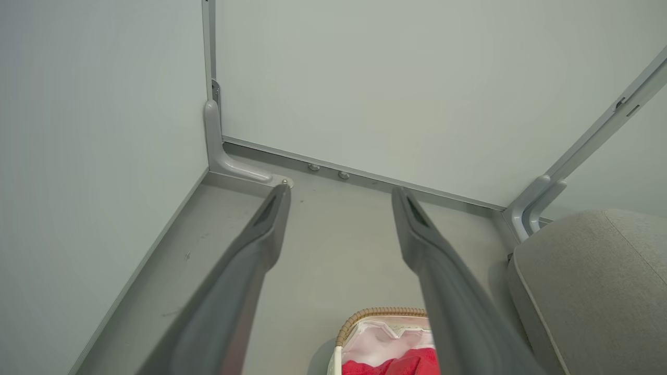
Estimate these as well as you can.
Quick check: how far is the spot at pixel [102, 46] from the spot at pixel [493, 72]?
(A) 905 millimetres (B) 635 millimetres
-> (B) 635 millimetres
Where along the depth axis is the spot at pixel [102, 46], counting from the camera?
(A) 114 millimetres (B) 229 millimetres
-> (B) 229 millimetres
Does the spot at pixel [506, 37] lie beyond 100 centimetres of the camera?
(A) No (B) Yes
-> (A) No
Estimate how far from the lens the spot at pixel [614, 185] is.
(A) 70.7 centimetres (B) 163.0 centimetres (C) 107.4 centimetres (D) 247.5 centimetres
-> (A) 70.7 centimetres
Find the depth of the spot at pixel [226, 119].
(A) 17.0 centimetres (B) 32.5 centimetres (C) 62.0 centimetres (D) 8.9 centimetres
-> (C) 62.0 centimetres
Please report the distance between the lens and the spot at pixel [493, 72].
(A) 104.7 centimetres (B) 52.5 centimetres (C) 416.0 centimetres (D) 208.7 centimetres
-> (B) 52.5 centimetres
